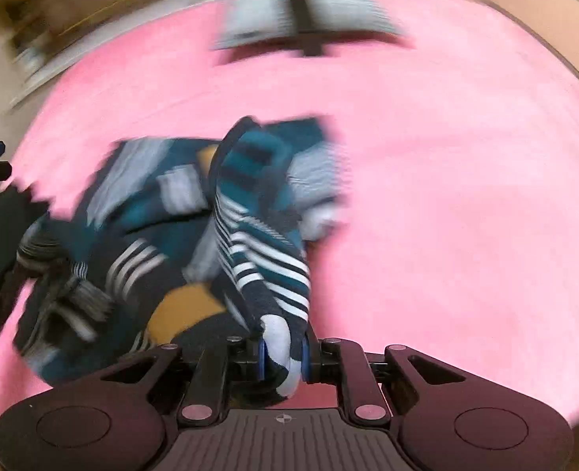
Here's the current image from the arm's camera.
Do you think point (486, 454) or point (163, 357) is closer to the camera? -> point (486, 454)
Looking at this photo, what's the depth of point (262, 35)? -> roughly 0.630m
Checking: how far is point (481, 470) from my camera right now? -> roughly 0.033m
How far are point (481, 470) and point (262, 35) from each other? -> roughly 0.821m
Is the distance from the camera to point (513, 169) smaller than the distance from the camera to point (61, 421)? (Y/N) -> N
